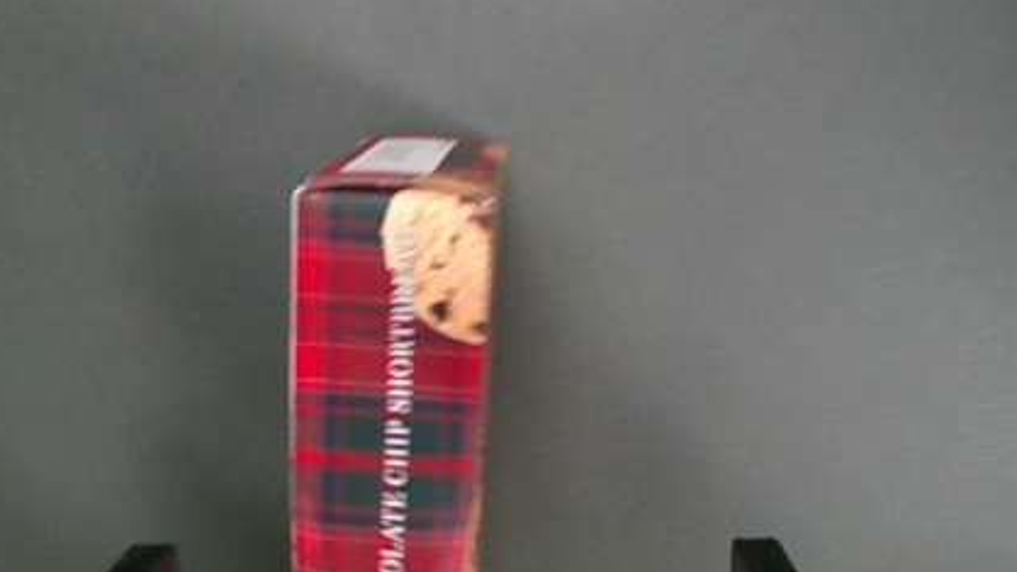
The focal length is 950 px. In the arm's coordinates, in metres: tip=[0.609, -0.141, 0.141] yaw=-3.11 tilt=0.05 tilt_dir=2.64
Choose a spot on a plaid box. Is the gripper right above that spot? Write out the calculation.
Plaid box: pixel (392, 470)
Where the gripper would land: (451, 454)
Offset right in the picture ≈ -0.013 m
Offset up in the picture ≈ -0.003 m
Picture right, in the arm's axes = (cos(yaw), sin(yaw)) = (cos(-3.11), sin(-3.11)) = (-1.000, -0.032)
Picture up, in the arm's axes = (-sin(yaw), cos(yaw)) = (0.032, -1.000)
Move = offset right × picture right + offset up × picture up = -0.013 × (-1.000, -0.032) + (-0.003) × (0.032, -1.000) = (0.013, 0.003) m
Target = tip + move = (0.609, -0.141) + (0.013, 0.003) = (0.622, -0.138) m
Length of the move = √(0.013² + 0.003²) = 0.013 m
Lined up (within 0.02 m)? 0.013 < 0.02, so yes
